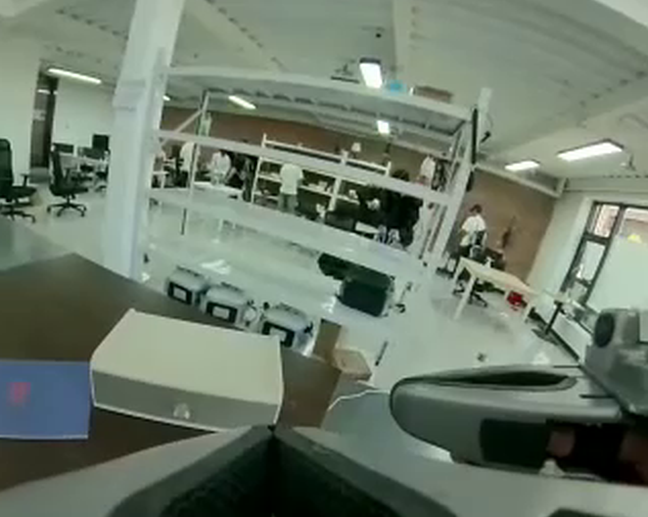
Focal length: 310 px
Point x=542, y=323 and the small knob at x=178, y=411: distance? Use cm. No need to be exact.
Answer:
~699 cm
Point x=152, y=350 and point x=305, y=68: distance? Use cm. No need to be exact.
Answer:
~497 cm
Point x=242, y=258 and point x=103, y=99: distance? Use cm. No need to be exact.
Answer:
~564 cm
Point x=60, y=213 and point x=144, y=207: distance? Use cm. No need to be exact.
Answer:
~327 cm
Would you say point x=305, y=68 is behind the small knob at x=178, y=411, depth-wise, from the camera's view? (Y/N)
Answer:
Y
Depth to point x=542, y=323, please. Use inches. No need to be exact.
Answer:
~219 in
